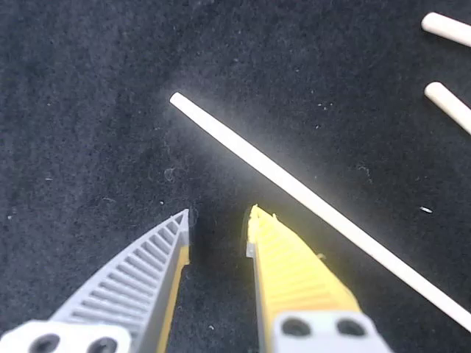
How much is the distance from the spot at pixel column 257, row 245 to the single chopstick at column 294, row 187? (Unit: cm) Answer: 3.1
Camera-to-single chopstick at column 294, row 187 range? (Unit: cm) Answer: 12.6
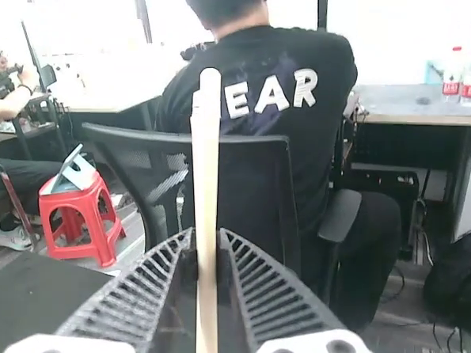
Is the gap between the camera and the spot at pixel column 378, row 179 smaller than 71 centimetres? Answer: No.
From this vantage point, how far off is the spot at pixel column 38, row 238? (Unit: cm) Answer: 163.7
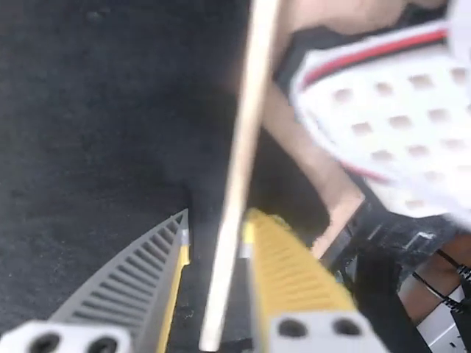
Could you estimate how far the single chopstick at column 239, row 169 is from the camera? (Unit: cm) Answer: 11.7
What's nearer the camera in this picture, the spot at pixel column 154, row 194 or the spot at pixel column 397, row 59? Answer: spot at pixel column 397, row 59
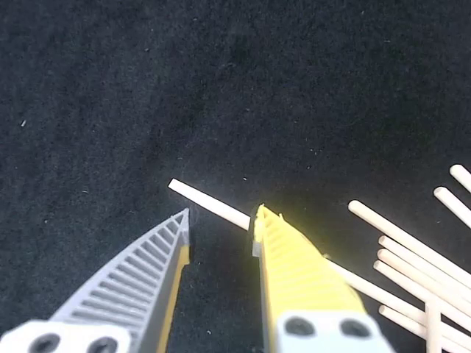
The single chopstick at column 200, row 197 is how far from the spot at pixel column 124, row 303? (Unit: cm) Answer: 7.1
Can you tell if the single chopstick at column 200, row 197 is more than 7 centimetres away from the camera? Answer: Yes.
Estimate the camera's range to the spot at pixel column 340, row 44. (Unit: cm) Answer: 15.3
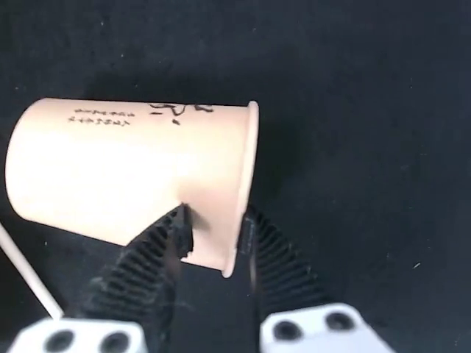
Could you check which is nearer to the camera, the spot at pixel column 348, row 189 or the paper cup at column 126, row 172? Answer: paper cup at column 126, row 172
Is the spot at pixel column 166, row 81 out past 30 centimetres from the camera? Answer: No.
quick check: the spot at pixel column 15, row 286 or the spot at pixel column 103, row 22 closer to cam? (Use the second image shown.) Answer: spot at pixel column 15, row 286
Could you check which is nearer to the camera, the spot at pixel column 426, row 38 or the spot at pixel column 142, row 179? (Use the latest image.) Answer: spot at pixel column 142, row 179
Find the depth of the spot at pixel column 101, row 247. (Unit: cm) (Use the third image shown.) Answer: 14.3
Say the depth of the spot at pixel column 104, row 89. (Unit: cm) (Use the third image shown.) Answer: 10.8
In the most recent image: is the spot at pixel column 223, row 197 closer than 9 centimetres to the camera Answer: No.
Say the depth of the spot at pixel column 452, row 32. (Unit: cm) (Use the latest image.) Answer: 16.3
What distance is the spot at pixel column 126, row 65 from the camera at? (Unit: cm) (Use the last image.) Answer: 15.4
